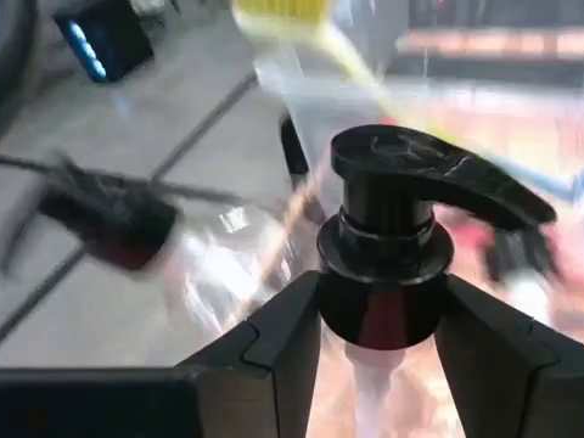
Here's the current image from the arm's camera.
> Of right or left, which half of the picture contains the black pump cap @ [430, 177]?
Right
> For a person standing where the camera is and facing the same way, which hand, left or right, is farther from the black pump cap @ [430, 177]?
Left
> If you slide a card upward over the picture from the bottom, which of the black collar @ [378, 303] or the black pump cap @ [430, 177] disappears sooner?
The black collar
